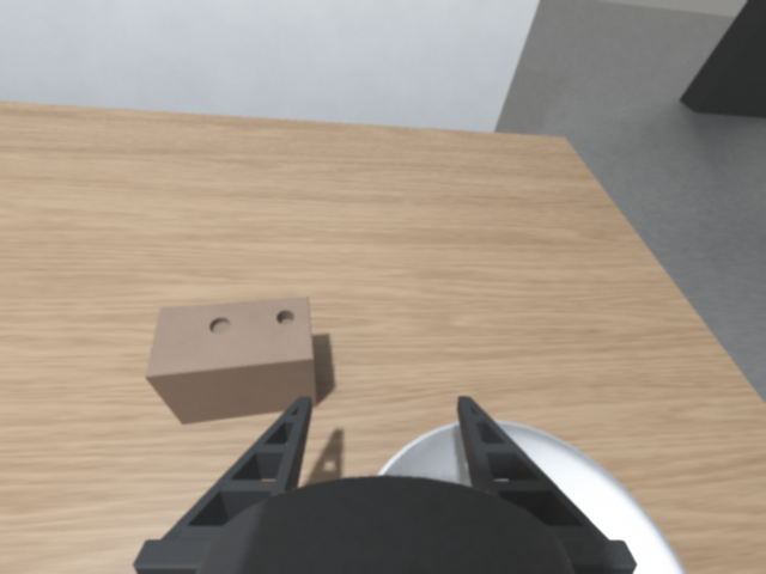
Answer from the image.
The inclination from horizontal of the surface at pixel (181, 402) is 90 degrees.
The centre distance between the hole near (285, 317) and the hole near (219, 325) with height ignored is 3 cm.
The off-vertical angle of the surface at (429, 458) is 62 degrees.
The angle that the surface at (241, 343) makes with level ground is 0 degrees.
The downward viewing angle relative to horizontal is 49 degrees.
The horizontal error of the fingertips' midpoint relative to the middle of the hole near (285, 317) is 6 cm.
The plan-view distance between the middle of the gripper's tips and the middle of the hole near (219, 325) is 8 cm.
